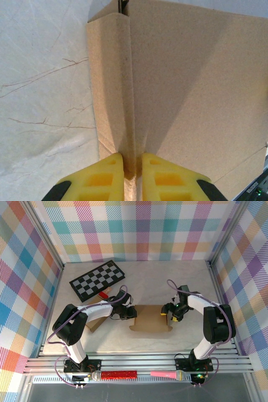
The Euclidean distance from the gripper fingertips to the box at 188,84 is 2.3 inches.
